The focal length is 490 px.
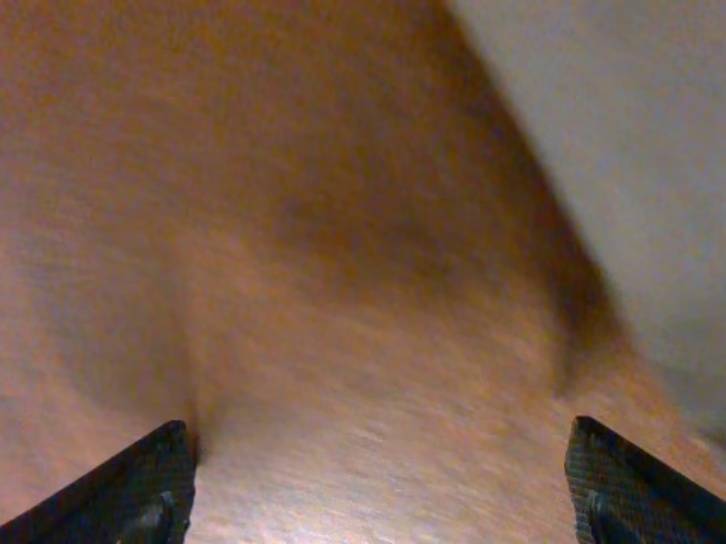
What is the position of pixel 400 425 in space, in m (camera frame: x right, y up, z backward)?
(0.008, -0.034, -0.108)

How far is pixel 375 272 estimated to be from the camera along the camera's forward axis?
0.104m

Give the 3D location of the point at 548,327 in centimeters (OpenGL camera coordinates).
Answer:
(4.1, -1.2, -10.7)

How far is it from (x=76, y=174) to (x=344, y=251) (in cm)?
5.4

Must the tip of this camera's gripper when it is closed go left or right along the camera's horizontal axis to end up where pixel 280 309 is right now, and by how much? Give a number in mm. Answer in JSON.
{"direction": "left", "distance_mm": 20}

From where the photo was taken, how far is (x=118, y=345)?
0.102 m

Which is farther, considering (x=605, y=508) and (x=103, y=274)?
(x=103, y=274)

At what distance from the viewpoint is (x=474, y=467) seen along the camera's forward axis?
0.110 metres

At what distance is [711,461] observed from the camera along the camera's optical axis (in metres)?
0.112

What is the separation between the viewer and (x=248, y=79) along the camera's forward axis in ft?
0.322

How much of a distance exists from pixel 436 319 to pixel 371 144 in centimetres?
3.9

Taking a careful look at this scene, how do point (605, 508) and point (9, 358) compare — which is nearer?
point (605, 508)

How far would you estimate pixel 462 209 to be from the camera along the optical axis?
10.2cm

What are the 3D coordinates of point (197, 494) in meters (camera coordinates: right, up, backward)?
(-0.035, -0.048, -0.106)

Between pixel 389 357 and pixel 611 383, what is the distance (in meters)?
0.052

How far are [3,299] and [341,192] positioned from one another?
70mm

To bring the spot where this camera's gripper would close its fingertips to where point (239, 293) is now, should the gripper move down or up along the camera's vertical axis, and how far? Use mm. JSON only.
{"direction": "up", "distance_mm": 29}

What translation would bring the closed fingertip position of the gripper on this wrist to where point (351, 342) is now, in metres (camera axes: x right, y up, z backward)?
(-0.005, 0.019, -0.010)

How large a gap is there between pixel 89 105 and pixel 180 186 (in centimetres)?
2.3

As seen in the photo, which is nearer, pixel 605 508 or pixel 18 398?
pixel 605 508

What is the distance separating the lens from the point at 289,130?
0.099 metres

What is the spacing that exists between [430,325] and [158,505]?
61 mm

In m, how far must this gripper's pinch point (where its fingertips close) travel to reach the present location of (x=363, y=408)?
0.013

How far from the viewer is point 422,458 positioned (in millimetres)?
109

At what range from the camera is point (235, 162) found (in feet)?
0.328
